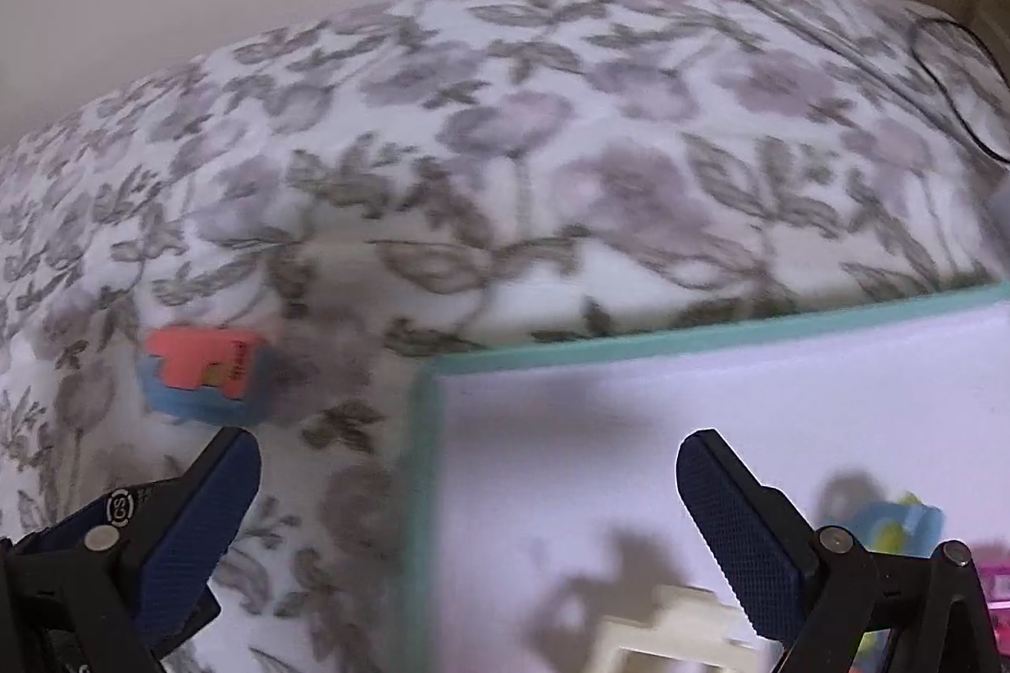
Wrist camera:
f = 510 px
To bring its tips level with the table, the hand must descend 5.2 centimeters.
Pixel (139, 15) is 6.0 centimeters above the table.
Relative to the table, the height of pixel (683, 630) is 2.7 centimeters.
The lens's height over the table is 17.9 centimeters.
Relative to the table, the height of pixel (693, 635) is 2.7 centimeters.
